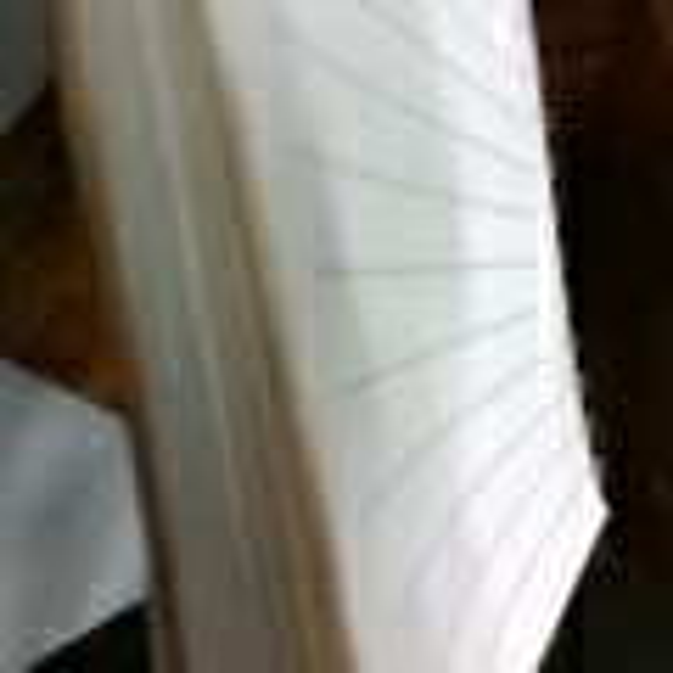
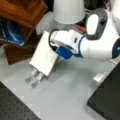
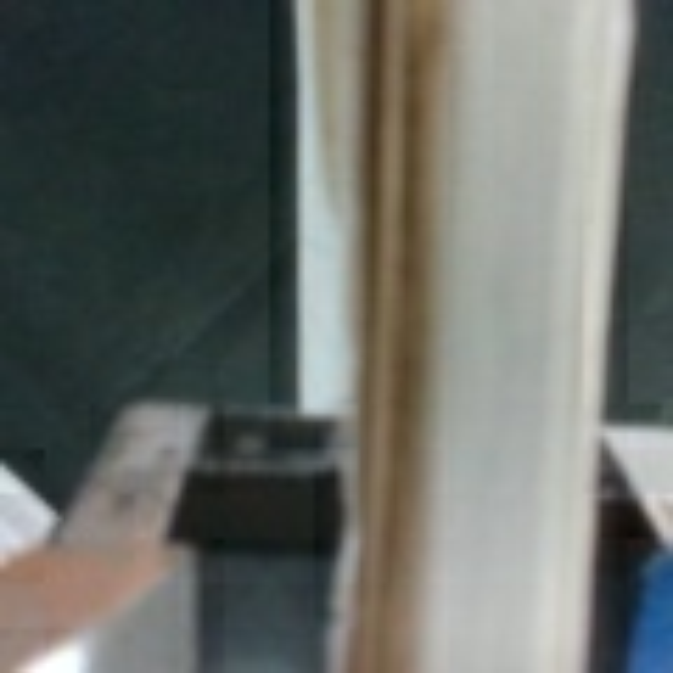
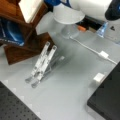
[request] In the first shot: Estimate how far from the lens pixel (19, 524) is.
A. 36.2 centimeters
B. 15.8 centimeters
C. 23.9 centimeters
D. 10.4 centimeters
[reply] A
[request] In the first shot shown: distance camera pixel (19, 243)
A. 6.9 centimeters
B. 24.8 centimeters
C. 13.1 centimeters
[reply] B
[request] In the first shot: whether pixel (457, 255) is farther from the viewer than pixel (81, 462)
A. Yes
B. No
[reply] B
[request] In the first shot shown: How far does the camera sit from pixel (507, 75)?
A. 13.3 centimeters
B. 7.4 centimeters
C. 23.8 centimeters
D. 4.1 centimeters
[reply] A
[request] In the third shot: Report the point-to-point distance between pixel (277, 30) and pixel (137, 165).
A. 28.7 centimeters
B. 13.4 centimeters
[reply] B
